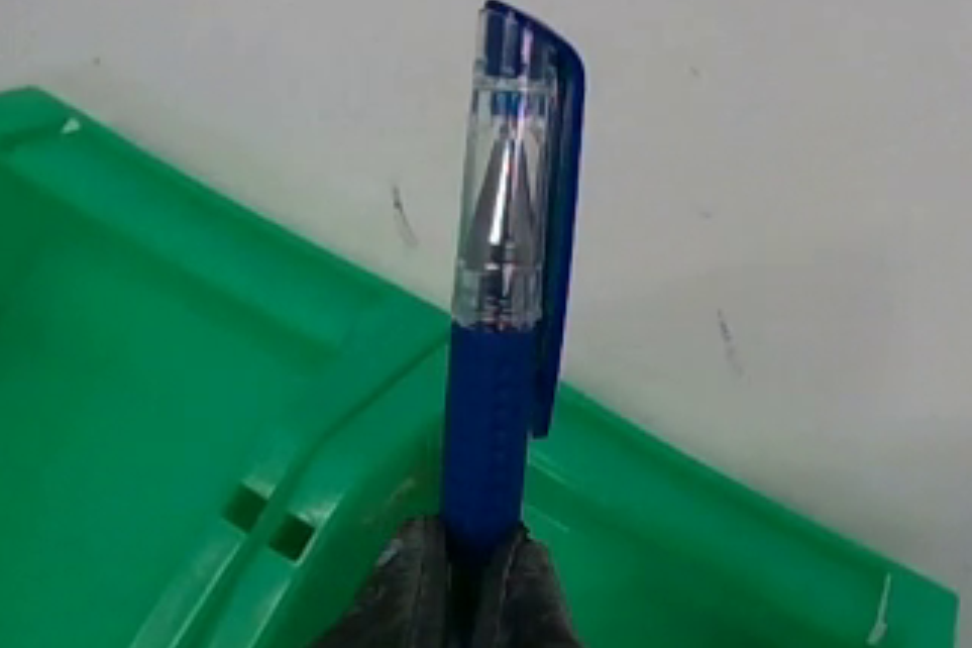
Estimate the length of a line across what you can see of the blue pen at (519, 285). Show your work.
Physical size ≈ 1.3 cm
Opposite edges: (454, 280), (566, 290)
Size in pixels = √((566 - 454)² + (290 - 280)²) = 112 px
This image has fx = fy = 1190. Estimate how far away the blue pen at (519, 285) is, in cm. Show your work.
Distance = focal length · physical size / size in pixels = 1190 · 1.3 / 112 = 13.8 cm
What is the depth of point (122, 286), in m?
0.30
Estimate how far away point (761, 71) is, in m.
0.29
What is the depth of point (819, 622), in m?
0.24
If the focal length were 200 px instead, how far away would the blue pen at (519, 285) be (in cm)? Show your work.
Distance = focal length · physical size / size in pixels = 200 · 1.3 / 112 = 2.3 cm
